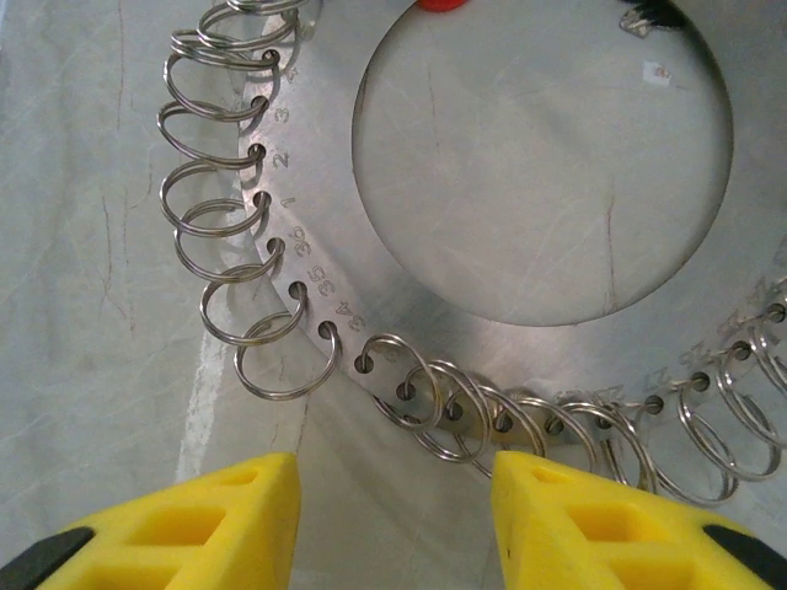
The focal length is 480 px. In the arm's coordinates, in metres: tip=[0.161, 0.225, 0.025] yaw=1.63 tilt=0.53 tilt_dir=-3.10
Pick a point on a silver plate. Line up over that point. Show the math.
Silver plate: pixel (624, 353)
Where the gripper would land: (394, 454)
Error right in the picture ≈ 0.053 m
Error up in the picture ≈ 0.023 m
Picture right, in the arm's axes = (cos(yaw), sin(yaw)) = (cos(1.63), sin(1.63)) = (-0.059, 0.998)
Picture up, in the arm's axes = (-sin(yaw), cos(yaw)) = (-0.998, -0.059)
Move = error right × picture right + error up × picture up = 0.053 × (-0.059, 0.998) + 0.023 × (-0.998, -0.059) = (-0.026, 0.052) m
New position = tip + move = (0.161, 0.225) + (-0.026, 0.052) = (0.135, 0.277) m
Length of the move = √((-0.026)² + 0.052²) = 0.058 m
Lined up before the move (within 0.02 m)? 0.058 ≥ 0.02, so no
